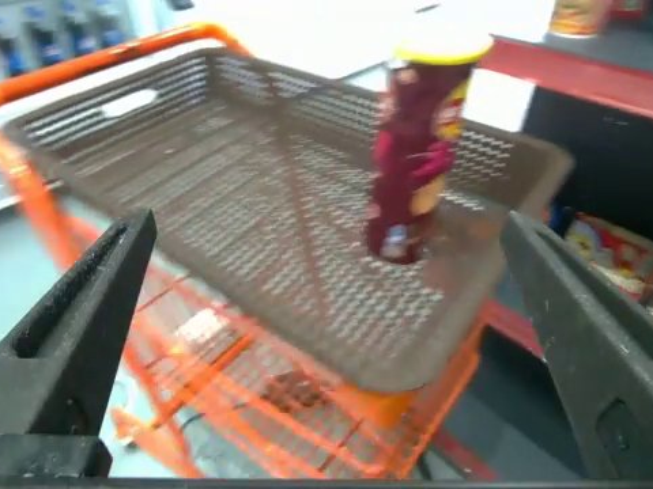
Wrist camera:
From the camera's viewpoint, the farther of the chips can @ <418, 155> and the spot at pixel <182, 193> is the spot at pixel <182, 193>.
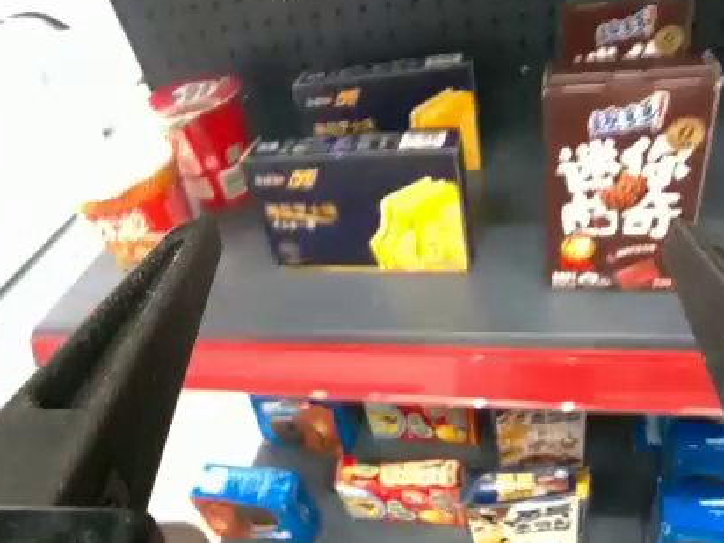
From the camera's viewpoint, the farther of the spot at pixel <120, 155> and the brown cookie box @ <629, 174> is the spot at pixel <120, 155>.
